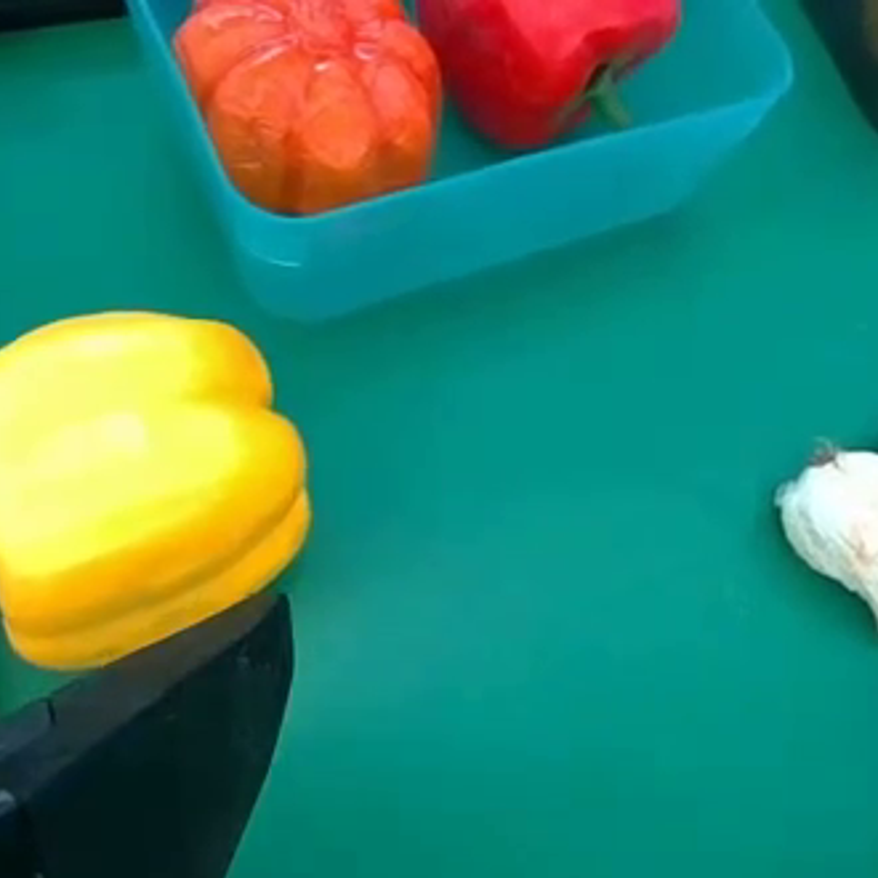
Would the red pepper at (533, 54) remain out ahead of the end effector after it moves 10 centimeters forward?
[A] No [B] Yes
B
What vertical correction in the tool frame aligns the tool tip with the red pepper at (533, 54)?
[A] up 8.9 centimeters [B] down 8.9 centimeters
A
